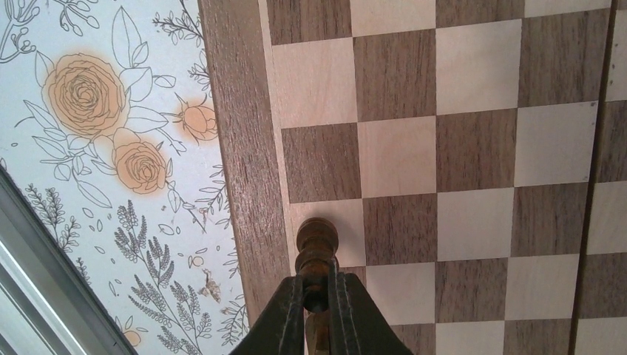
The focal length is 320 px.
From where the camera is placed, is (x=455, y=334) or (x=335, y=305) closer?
(x=335, y=305)

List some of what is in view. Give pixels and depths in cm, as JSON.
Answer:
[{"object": "board", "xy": [473, 148], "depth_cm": 12.2}, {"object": "flowered table cover", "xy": [96, 97], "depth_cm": 15.0}]

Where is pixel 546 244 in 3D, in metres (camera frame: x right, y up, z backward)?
(0.096, -0.026, -0.129)

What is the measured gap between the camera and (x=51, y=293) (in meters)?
0.177

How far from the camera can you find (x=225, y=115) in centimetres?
12.5

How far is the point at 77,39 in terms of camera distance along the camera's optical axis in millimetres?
144

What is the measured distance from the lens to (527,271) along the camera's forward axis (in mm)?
133

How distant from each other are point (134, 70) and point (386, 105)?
0.379ft

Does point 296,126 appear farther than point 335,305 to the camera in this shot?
Yes

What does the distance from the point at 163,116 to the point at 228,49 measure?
0.054 m

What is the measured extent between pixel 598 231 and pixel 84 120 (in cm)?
23.4

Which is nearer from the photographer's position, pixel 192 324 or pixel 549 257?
pixel 549 257

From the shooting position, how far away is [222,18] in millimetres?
116

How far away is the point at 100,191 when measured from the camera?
162 mm

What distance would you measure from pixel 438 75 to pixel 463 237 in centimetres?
6.6

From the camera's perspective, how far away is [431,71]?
11.6cm

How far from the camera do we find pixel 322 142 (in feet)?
0.410

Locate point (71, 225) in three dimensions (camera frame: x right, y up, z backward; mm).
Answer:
(-130, -24, -167)
